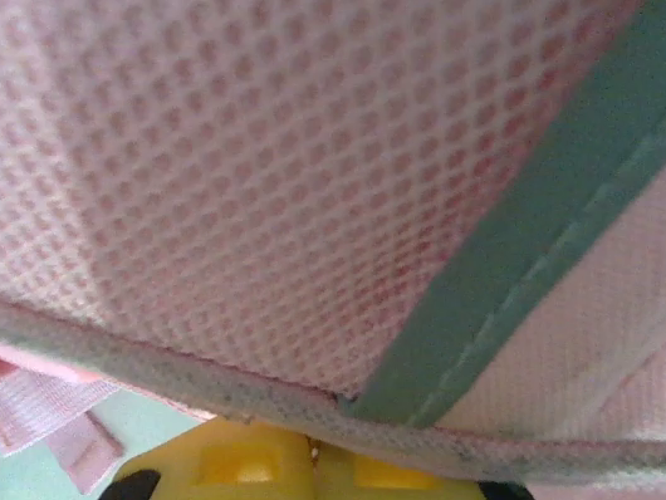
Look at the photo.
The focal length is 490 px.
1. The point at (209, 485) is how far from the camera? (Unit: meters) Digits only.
0.061
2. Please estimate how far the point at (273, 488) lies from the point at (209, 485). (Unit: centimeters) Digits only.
0.8
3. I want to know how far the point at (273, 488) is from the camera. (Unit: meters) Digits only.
0.060
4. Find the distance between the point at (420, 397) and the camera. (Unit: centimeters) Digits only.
6.3
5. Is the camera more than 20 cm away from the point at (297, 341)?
No.
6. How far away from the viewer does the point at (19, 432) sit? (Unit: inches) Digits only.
7.2
